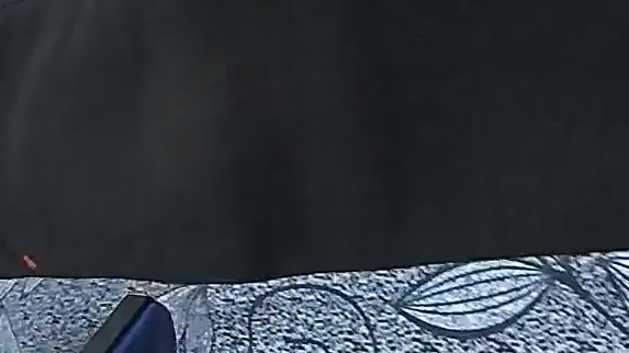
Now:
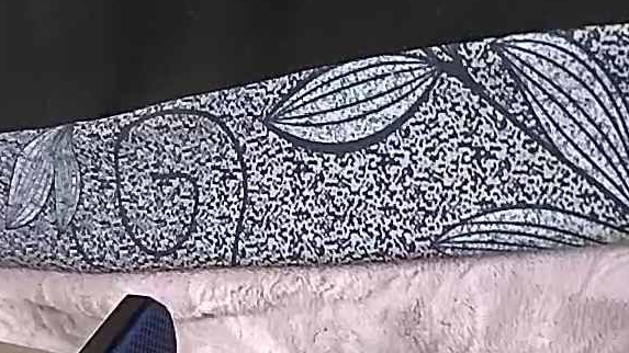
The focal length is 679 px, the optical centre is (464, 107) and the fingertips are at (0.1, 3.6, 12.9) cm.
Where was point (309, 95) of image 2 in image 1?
[436, 288]
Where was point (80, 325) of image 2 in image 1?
out of view
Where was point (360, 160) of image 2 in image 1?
[481, 346]
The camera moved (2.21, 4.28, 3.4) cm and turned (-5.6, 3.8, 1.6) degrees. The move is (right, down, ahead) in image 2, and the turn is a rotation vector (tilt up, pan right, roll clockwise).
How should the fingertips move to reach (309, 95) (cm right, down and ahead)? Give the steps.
In image 1: (436, 288)
Lens distortion: small
Corrected for the turn = (436, 288) rotated by (5.6, -3.8, -1.6) degrees = (396, 220)
Disparity in y = 220 - 95 = 125 px
Pixels from centre = 220 - 107 = 113 px
Depth = (focal length · move down - pixels from centre · move ahead) / disparity = (679 · 4.28 - 113 · 3.4) / 125 = (2906.12 - 384.2) / 125 = 2521.92 / 125 = 20.2 cm
Right of the camera = (x - centre x) · depth / focal length = (309 - 464) · 20.2 / 679 = -4.6 cm
Down from the camera = (y - centre y) · depth / focal length = (95 - 107) · 20.2 / 679 = -0.4 cm
Offset = (right, down, depth) - fingertips = (-4.6, -0.4, 20.2) - (0.1, 3.6, 12.9) = (-4.7, -4.0, 7.3) cm
Is that point where the fingertips would close? no
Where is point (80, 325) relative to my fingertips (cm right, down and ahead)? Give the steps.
In image 1: out of view, so can't triangulate
Depth ≈ 22.2 cm
Right of the camera ≈ -14.8 cm
Down from the camera ≈ 8.4 cm
Offset = (right, down, depth) - fingertips = (-14.8, 8.4, 22.2) - (0.1, 3.6, 12.9) = (-14.9, 4.8, 9.3) cm
Is that point where the fingertips would close? no
